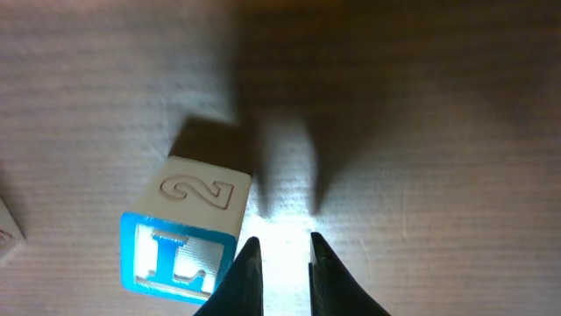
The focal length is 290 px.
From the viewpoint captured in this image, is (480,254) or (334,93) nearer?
(334,93)

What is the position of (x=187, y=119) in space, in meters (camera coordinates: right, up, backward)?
(-0.029, 0.012, -0.090)

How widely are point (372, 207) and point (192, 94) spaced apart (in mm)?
72

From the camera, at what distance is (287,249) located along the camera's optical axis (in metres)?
0.113

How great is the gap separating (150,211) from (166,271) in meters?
0.019

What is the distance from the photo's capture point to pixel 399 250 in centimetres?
11.1

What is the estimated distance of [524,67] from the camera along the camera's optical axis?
7.9 cm

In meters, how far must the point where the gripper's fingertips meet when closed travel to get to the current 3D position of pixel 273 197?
0.021

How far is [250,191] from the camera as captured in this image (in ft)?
0.333

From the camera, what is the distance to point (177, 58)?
0.082 meters

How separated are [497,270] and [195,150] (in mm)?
127

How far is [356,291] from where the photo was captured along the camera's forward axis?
0.196 feet

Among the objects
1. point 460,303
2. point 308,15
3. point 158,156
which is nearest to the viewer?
point 308,15

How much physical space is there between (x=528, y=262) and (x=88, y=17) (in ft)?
0.571

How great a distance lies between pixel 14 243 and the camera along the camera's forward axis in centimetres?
11.3

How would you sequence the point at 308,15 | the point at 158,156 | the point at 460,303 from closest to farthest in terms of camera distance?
the point at 308,15 < the point at 158,156 < the point at 460,303

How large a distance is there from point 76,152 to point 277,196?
0.234ft

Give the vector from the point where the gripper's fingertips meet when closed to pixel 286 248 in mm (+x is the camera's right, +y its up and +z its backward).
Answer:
(4, -2, -18)

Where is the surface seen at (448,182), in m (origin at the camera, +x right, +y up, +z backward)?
(0.058, -0.009, -0.096)

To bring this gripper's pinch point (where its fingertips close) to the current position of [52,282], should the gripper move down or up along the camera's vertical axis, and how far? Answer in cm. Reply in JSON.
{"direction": "down", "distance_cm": 2.2}

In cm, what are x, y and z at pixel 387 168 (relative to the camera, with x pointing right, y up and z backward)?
(3.7, -0.4, -9.5)

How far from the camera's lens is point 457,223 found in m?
0.104

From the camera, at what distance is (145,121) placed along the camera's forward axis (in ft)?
0.300

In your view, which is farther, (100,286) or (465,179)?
(100,286)

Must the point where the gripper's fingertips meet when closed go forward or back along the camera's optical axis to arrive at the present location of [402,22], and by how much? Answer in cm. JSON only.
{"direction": "back", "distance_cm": 1.9}

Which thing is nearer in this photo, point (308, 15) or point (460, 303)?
point (308, 15)
